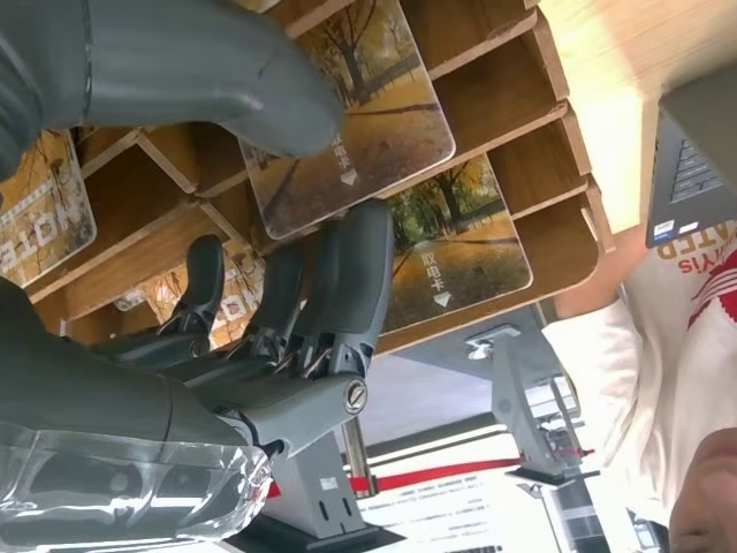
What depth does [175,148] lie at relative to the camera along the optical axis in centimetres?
13.9

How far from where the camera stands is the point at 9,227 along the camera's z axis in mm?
143

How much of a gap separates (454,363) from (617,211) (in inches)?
134.84

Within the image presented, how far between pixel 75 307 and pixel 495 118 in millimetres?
176

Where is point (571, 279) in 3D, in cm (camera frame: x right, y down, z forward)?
(6.7, 0.1, 16.9)

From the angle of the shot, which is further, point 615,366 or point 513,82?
point 615,366

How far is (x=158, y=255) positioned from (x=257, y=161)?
6.9 cm

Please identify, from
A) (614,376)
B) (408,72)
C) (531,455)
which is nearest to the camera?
(408,72)

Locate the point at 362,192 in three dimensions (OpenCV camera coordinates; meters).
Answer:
(-0.002, -0.022, 0.130)

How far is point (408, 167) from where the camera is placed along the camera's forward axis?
0.412 feet

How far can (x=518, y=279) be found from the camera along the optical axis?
150 mm

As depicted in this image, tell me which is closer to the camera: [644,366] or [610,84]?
[610,84]

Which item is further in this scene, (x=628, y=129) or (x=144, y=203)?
(x=628, y=129)

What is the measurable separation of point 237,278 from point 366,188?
0.07 meters

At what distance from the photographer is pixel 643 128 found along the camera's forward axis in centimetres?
35.0

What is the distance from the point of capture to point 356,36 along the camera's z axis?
5.09 inches

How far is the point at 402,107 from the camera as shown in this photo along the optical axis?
126mm

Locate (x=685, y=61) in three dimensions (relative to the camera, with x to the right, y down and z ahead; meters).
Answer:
(0.180, -0.123, 0.298)

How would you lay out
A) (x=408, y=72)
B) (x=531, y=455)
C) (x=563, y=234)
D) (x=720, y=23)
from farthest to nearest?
(x=531, y=455)
(x=720, y=23)
(x=563, y=234)
(x=408, y=72)

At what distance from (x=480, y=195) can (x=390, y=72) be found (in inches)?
1.85

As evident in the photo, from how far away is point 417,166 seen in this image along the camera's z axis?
0.12 m

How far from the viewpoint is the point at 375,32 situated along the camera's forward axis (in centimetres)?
12.8

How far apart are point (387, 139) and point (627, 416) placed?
24.22 inches
